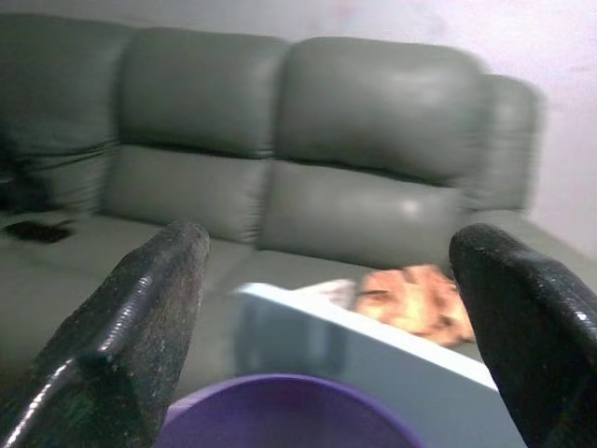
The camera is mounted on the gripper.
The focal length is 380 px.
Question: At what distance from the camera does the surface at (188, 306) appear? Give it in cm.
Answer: About 8.5 centimeters.

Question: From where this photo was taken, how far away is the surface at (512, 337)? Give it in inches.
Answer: That's 2.9 inches.

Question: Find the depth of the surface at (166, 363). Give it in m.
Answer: Estimated at 0.073 meters.

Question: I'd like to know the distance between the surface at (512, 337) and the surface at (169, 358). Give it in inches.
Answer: My estimate is 2.7 inches.

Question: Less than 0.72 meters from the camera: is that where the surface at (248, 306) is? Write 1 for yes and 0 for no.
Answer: 1

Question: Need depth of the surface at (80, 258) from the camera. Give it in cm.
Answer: Close to 87.2 centimeters.

